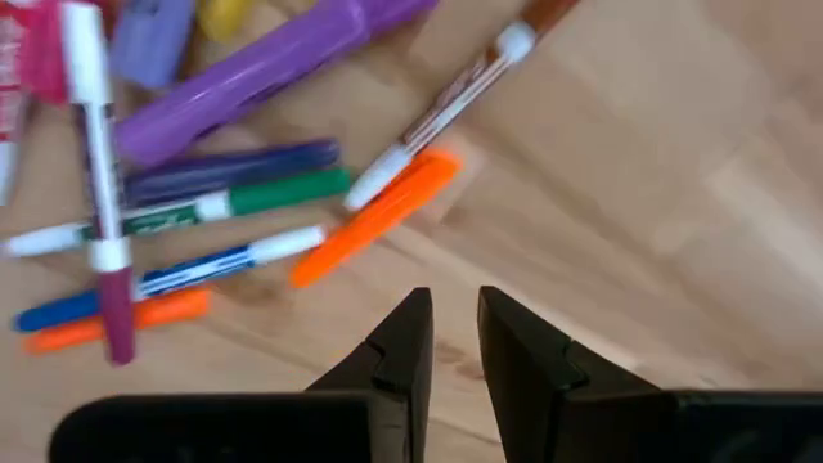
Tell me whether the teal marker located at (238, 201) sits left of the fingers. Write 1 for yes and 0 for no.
1

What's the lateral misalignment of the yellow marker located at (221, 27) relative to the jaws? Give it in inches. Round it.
3 left

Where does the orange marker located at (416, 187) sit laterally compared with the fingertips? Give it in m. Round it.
0.01 left

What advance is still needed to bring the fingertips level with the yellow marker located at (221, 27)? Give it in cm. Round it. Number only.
6

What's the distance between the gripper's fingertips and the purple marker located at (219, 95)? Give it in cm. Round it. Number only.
11

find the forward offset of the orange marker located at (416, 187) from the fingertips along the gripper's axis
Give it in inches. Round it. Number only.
3

